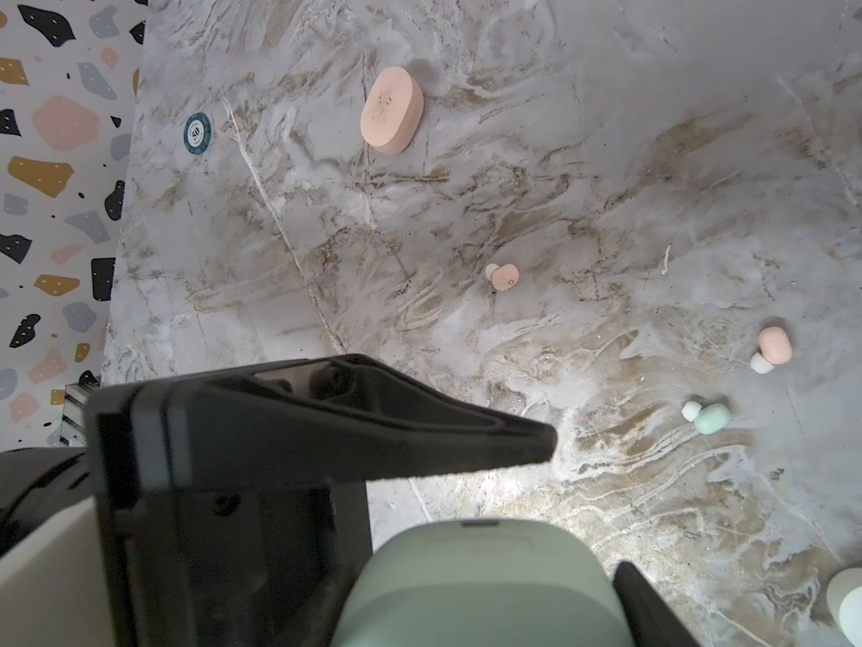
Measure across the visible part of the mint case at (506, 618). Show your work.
Physical size: about 5.3 cm
Edges: (339, 618), (626, 618)
Size in the image = 626 - 339 = 287 px
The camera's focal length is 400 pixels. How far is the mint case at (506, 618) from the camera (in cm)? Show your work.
Distance = focal length * physical size / size in the image = 400 * 5.3 / 287 = 7.4 cm
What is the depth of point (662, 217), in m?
0.274
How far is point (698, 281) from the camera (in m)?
0.267
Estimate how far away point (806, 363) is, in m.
0.247
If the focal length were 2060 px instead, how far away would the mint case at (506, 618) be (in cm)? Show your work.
Distance = focal length * physical size / size in the image = 2060 * 5.3 / 287 = 38.0 cm
